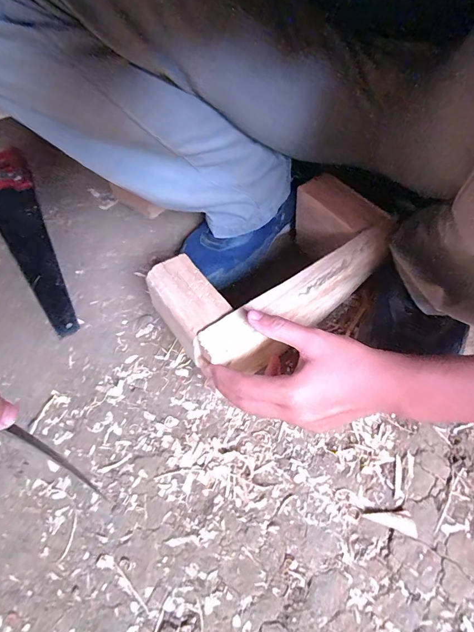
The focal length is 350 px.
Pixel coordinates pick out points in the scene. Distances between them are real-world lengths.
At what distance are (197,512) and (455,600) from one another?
240mm

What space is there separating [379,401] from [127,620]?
0.292 m

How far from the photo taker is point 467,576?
1.077 feet

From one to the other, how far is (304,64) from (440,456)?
0.409 m

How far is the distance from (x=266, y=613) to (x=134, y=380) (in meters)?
0.265

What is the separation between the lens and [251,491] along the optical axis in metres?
0.373

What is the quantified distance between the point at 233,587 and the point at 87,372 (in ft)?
0.924

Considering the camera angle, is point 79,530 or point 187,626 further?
point 79,530

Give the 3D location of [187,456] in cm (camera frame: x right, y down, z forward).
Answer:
(-5.3, 15.0, 39.5)

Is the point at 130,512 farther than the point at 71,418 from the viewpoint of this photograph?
No

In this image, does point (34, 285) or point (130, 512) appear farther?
point (34, 285)

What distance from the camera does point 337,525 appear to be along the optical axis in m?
0.353

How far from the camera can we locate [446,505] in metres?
0.359

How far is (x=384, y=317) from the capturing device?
1.331 ft

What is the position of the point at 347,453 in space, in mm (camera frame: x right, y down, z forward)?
(119, 146, 387)

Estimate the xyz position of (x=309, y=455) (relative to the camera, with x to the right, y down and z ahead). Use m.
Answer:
(0.078, 0.148, 0.388)

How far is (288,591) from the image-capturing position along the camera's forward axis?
330 millimetres

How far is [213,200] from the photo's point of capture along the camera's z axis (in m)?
0.396

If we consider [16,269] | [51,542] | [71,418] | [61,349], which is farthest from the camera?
[16,269]

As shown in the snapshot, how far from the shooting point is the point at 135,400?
431mm

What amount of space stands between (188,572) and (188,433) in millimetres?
123

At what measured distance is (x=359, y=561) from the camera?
1.111 feet

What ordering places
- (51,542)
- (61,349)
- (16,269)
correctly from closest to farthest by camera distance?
(51,542), (61,349), (16,269)
